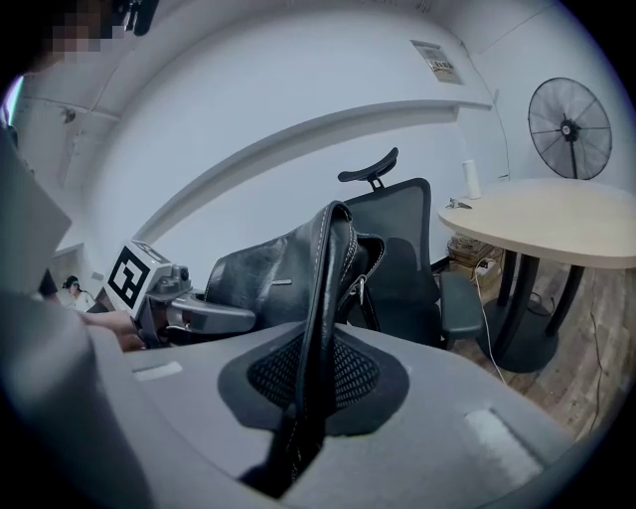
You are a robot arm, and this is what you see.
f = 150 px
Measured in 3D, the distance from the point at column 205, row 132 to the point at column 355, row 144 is 41.8 inches.
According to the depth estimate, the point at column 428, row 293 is 20.7 inches from the camera.
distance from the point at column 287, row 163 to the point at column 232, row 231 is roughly 25.4 inches
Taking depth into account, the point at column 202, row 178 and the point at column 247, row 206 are 15.6 inches apart.
